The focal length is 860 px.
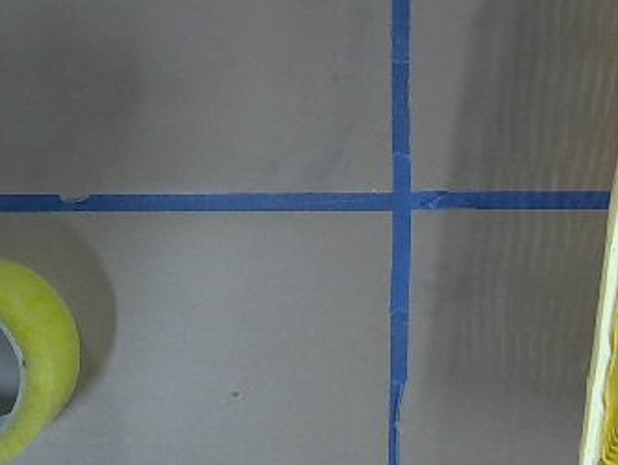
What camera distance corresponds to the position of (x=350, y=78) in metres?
0.47

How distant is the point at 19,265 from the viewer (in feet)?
1.56

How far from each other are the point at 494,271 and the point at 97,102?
0.24 m

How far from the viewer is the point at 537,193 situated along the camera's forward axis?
47.2 centimetres

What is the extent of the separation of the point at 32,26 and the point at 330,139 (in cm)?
17.4

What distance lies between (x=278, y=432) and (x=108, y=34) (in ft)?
0.79

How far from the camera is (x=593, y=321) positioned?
18.83 inches

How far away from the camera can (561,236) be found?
474 mm

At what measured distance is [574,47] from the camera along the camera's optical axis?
0.46 meters

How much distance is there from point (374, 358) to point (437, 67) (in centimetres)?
16.4

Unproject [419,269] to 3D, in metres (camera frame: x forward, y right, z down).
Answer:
(0.477, 0.061, 0.021)

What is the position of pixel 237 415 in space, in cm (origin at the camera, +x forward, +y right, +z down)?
(48.8, -4.0, 10.4)

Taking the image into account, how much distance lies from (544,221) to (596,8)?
0.387 ft

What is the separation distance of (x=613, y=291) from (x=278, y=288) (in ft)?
0.58

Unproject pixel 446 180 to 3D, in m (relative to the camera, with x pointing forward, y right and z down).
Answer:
(0.472, 0.076, -0.029)

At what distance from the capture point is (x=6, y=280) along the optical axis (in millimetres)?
450

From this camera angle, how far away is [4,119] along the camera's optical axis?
0.47 metres

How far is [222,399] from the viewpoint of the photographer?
0.49 m
